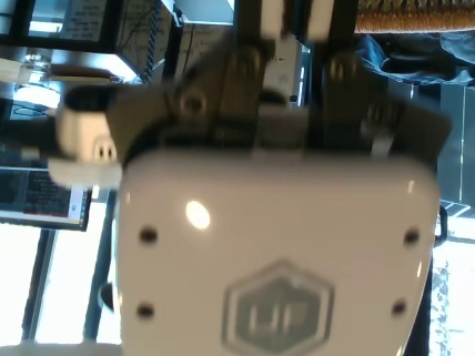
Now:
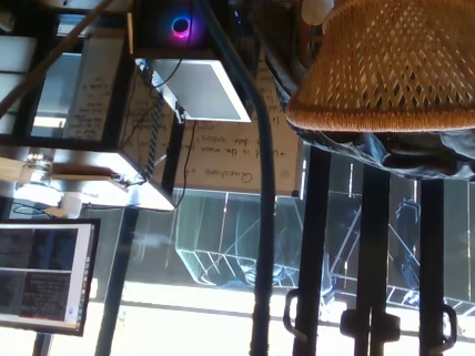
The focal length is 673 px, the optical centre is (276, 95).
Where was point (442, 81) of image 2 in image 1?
out of view
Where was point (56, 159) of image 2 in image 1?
[54, 60]
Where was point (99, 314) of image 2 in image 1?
[102, 211]
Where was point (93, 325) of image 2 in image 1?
[96, 223]
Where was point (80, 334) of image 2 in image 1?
[84, 229]
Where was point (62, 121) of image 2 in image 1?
[59, 26]
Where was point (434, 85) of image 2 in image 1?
out of view
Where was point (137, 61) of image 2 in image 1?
out of view
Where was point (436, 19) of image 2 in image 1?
out of view
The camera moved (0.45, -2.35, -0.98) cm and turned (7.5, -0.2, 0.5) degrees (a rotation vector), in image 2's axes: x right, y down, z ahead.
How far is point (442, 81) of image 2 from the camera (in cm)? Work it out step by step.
Same point in image 1: out of view, so can't triangulate
Depth: about 147.2 cm
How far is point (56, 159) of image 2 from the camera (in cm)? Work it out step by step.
Same point in image 1: (54, 60)
Lens distortion: small
Corrected for the turn = (54, 60) rotated by (-7.5, 0.2, -0.5) degrees = (56, 150)
Disparity in y = 150 - 159 = -9 px, too small to triangulate
Depth: about 192.8 cm
